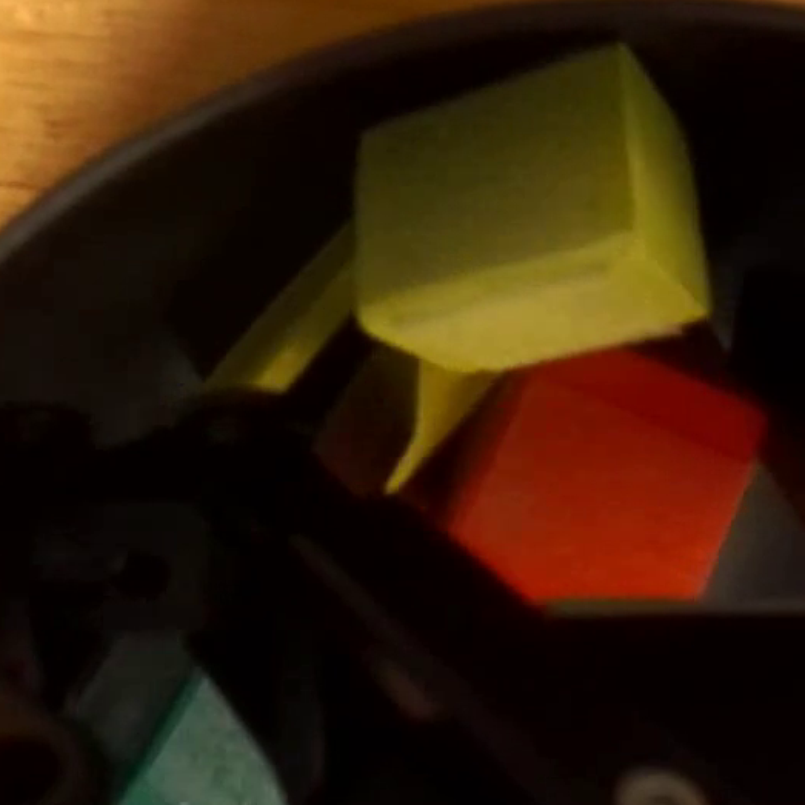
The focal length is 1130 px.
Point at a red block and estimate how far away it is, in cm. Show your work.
Position in the image: (613, 477)
Edges: (498, 385), (715, 564)
Span in the image = √((715 − 498)² + (564 − 385)²) = 281 px
Actual span ≈ 3.9 cm
Distance = focal length × actual span / span in the image = 1130 × 3.9 / 281 = 15.7 cm
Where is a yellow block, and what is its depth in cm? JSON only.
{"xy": [513, 200], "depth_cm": 12.2}
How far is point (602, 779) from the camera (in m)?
0.069
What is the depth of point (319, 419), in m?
0.122
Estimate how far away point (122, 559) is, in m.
0.112
